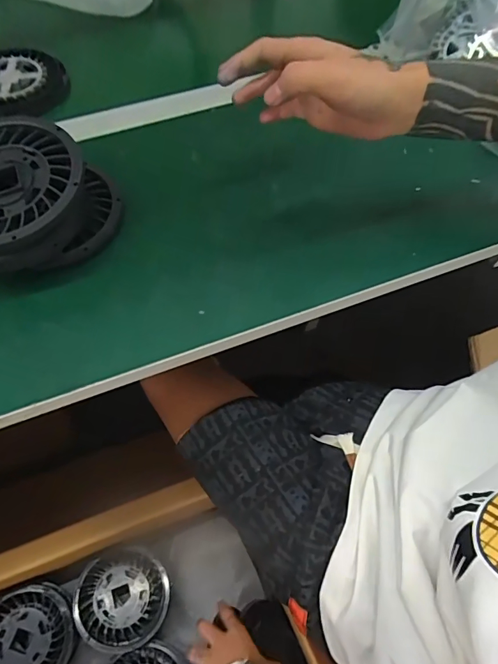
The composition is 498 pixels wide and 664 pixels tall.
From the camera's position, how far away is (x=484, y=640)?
260 mm

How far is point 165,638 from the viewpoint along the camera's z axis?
0.61m

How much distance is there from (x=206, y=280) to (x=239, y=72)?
172 millimetres

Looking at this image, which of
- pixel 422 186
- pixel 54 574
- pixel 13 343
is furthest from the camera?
pixel 54 574

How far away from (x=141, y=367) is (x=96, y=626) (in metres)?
0.47

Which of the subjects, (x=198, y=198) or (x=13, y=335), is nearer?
(x=13, y=335)

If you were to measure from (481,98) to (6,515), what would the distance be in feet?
4.26

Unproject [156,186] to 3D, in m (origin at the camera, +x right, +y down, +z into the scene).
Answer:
(-0.097, -0.149, 0.441)

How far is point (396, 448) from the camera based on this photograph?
42.5 cm

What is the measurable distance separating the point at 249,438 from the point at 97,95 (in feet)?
1.97

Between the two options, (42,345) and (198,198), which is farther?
(198,198)

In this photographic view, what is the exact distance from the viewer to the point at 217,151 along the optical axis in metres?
0.48

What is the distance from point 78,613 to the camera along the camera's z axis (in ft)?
1.90

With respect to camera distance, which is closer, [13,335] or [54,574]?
[13,335]

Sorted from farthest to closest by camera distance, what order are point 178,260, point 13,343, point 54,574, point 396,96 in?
point 54,574, point 178,260, point 13,343, point 396,96

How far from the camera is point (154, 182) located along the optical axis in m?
0.44

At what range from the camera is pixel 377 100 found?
323mm

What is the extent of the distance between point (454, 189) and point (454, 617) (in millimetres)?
403

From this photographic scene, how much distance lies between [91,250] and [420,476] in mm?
367

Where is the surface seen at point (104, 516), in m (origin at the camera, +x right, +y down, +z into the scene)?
(-0.207, 0.262, 0.580)

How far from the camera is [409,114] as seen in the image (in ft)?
1.11

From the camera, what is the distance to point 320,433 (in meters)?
0.50

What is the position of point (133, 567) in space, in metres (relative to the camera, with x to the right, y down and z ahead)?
(-0.181, 0.366, 0.633)
